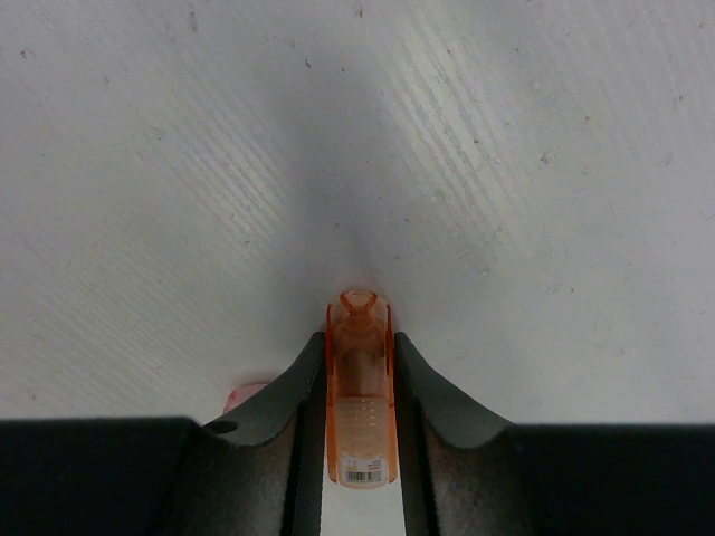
<question>please estimate depth for point (493, 276)
No need to be exact.</question>
<answer>Approx. 14 cm</answer>
<question>please estimate depth for point (539, 294)
No need to be exact.</question>
<answer>Approx. 15 cm</answer>
<question>please estimate depth for point (170, 94)
No need to be exact.</question>
<answer>Approx. 11 cm</answer>
<question>please estimate depth for point (644, 382)
No need to be exact.</question>
<answer>Approx. 17 cm</answer>
<question>please estimate depth for point (383, 111)
No need to be exact.</question>
<answer>Approx. 12 cm</answer>
<question>please estimate depth for point (213, 377)
No need to be exact.</question>
<answer>Approx. 16 cm</answer>
<question>Can you tell if point (629, 419) is more than 8.1 cm away from the camera? Write 1 for yes and 0 for no.</question>
<answer>1</answer>
<question>What's the as-the-crow-flies distance from point (644, 382) to point (383, 111)? No need to be exact.</question>
<answer>Approx. 14 cm</answer>
